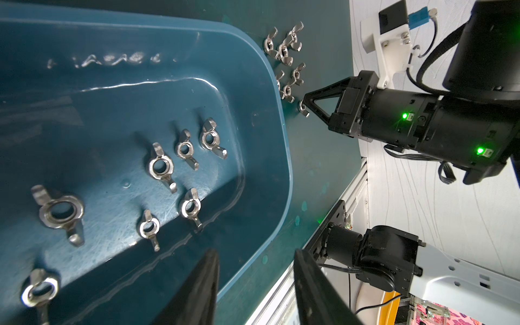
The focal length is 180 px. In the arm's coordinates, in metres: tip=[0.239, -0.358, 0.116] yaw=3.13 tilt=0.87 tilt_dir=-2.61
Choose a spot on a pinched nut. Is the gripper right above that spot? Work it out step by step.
Pinched nut: at (304, 110)
Where the gripper would land: (181, 213)
Offset right in the image ≈ 0.204 m
Offset up in the image ≈ 0.111 m
Image right, in the arm's axes = (cos(yaw), sin(yaw)) = (cos(3.13), sin(3.13)) = (-1.000, 0.012)
Image up, in the arm's axes = (-sin(yaw), cos(yaw)) = (-0.012, -1.000)
Move = offset right × image right + offset up × image up = 0.204 × (-1.000, 0.012) + 0.111 × (-0.012, -1.000) = (-0.205, -0.109) m
New position = tip + move = (0.239, -0.358) + (-0.205, -0.109) = (0.034, -0.467) m
Length of the move = √((-0.205)² + (-0.109)²) = 0.232 m
Lined up (within 0.02 m)? 0.232 ≥ 0.02, so no
